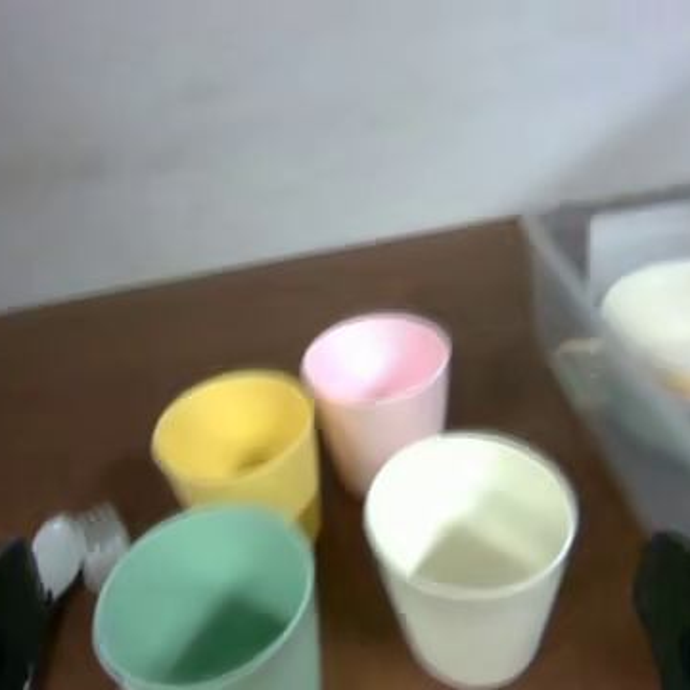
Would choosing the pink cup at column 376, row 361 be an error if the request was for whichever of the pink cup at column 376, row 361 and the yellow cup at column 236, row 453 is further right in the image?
no

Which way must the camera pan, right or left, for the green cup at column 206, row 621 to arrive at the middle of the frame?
left

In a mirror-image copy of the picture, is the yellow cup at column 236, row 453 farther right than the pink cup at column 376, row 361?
yes

